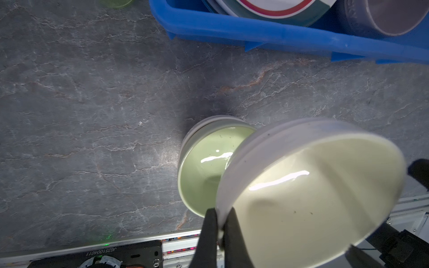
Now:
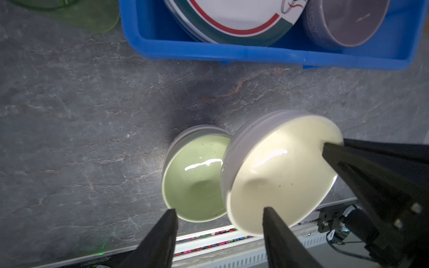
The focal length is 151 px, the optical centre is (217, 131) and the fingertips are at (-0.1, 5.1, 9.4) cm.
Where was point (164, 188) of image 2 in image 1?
[180, 179]
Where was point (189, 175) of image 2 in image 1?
[205, 168]
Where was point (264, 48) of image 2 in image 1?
[304, 28]
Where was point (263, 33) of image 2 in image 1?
[296, 16]
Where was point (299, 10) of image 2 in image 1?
out of view
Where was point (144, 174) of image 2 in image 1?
[155, 165]
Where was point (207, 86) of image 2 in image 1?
[226, 75]
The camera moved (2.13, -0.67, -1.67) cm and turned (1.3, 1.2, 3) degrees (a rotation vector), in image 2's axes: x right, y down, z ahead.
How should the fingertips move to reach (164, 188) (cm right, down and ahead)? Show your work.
In image 1: (180, 179)
Lens distortion: small
With the camera's turn undone = (180, 179) rotated by (-1.3, -1.2, -3) degrees = (179, 185)
Parallax in x = 179 - 164 = 15 px
Pixels from centre = 179 - 217 = -38 px
Depth = (focal length * move right - pixels from centre * move ahead) / parallax = (151 * 2.13 - (-38) * (-1.67)) / 15 = (321.63 - 63.46) / 15 = 258.17 / 15 = 17.2 cm
Right of the camera ≈ -5.9 cm
Down from the camera ≈ 6.0 cm
From the fingertips = (right, down, depth) - fingertips = (-5.9, 6.0, 17.2) - (-0.1, 5.1, 9.4) = (-5.8, 0.9, 7.8) cm
Would closing now pinch that exact spot? no
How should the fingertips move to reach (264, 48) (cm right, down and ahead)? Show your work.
In image 1: (304, 28)
Lens distortion: small
With the camera's turn undone = (304, 28) rotated by (-1.3, -1.2, -3) degrees = (293, 30)
Parallax in x = 293 - 264 = 29 px
Pixels from centre = 293 - 217 = 76 px
Depth = (focal length * move right - pixels from centre * move ahead) / parallax = (151 * 2.13 - 76 * (-1.67)) / 29 = (321.63 - (-126.92)) / 29 = 448.55 / 29 = 15.5 cm
Right of the camera ≈ 4.9 cm
Down from the camera ≈ -8.0 cm
From the fingertips = (right, down, depth) - fingertips = (4.9, -8.0, 15.5) - (-0.1, 5.1, 9.4) = (5.0, -13.1, 6.1) cm
Would closing now pinch that exact spot? no
